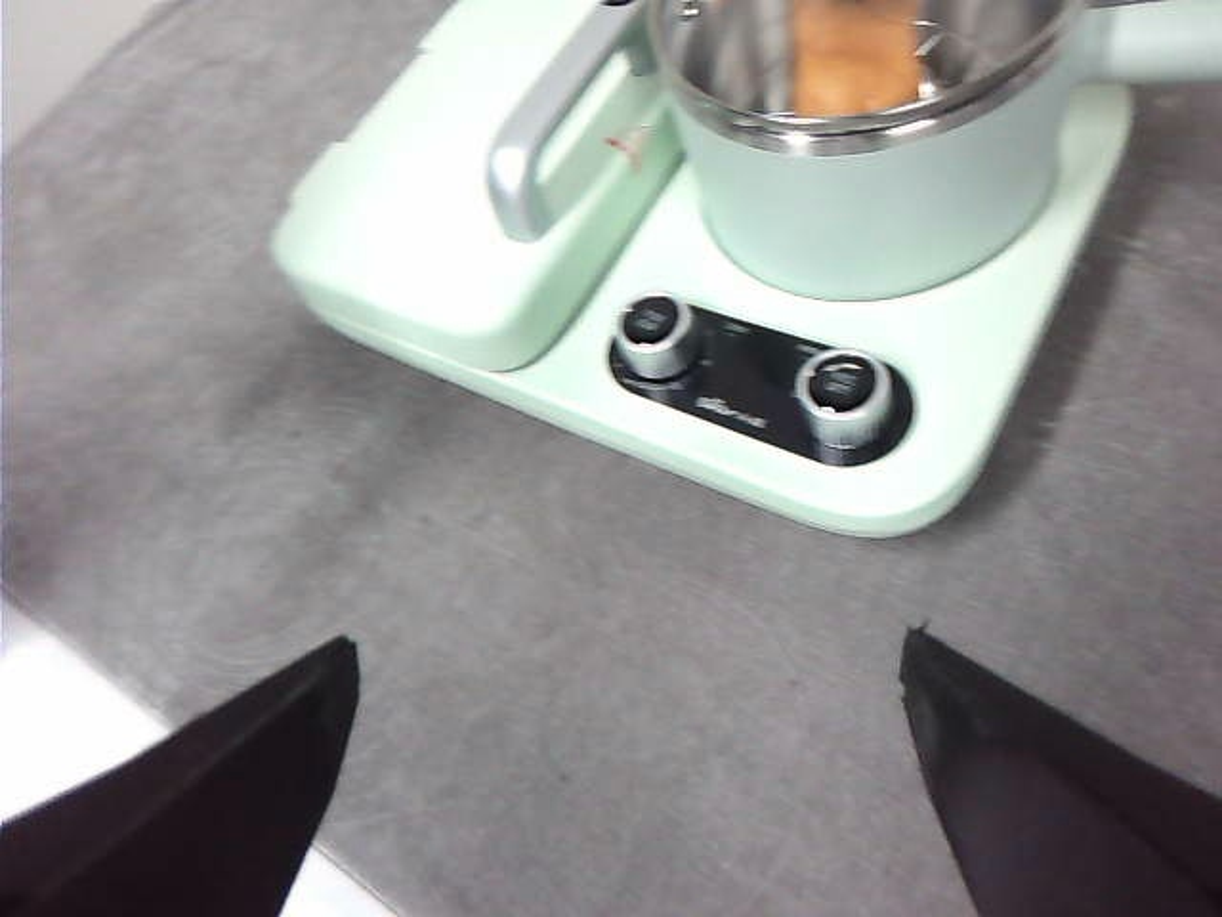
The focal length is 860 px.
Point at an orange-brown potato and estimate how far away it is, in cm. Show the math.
Position in the image: (854, 58)
Endpoints: (795, 58), (917, 58)
Apparent size = 917 - 795 = 122 px
Real size ≈ 4.5 cm
Depth = focal length · real size / apparent size = 860 · 4.5 / 122 = 31.7 cm
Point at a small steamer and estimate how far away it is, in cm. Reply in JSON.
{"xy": [879, 201], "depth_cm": 31.7}
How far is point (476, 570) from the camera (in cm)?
41.7
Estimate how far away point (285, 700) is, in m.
0.10
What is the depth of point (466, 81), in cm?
46.9
